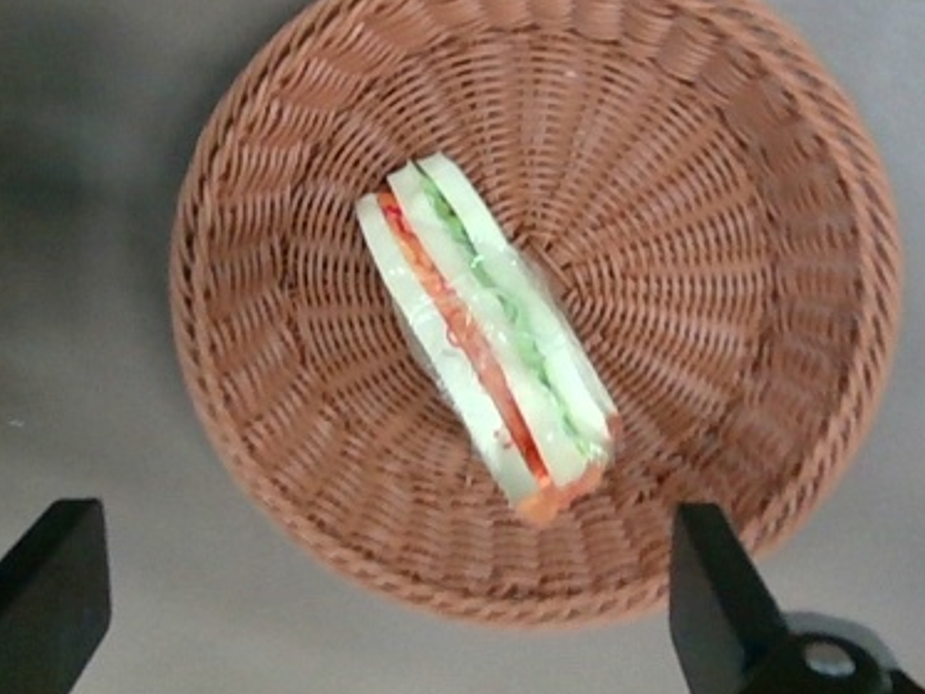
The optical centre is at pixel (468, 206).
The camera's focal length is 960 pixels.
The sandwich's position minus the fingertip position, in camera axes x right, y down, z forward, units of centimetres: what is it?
(1.9, -0.5, 19.3)
